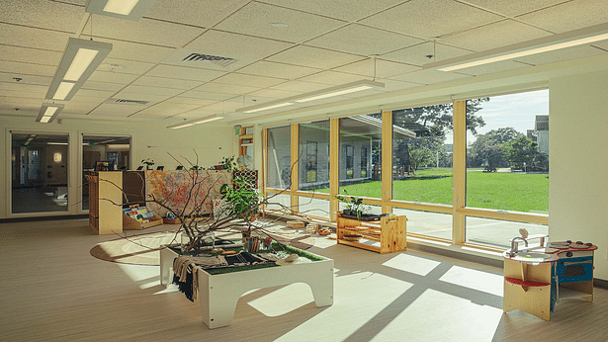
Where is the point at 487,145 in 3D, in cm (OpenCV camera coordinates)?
(293, -40, 705)

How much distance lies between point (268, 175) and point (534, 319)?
911 centimetres

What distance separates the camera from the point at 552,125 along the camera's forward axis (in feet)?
19.2

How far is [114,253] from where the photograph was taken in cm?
734

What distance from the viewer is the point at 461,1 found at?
3.42 meters

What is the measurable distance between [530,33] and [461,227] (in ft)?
12.9

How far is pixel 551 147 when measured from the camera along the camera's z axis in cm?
588

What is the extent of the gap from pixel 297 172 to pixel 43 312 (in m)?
7.52

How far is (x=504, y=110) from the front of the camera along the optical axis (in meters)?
6.78

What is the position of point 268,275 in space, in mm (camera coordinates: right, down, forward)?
(-353, 1035, 4391)

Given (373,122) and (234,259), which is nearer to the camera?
(234,259)

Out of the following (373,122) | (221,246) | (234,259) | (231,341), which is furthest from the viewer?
(373,122)

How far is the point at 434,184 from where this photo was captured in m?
7.81

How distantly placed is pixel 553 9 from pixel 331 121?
6.71 meters

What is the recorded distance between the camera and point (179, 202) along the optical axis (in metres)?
11.1

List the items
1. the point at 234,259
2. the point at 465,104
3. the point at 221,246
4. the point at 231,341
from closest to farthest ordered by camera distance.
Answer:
the point at 231,341, the point at 234,259, the point at 221,246, the point at 465,104

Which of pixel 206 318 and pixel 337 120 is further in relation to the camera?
pixel 337 120

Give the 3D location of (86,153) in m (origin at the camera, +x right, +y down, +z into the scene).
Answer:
(-5.94, -0.47, 12.09)

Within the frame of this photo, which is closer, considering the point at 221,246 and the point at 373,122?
the point at 221,246

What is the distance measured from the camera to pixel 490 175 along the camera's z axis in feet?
23.0

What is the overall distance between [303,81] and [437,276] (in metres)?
3.38

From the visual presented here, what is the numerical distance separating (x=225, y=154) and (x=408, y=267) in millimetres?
8563

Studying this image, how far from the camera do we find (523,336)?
3.89 meters
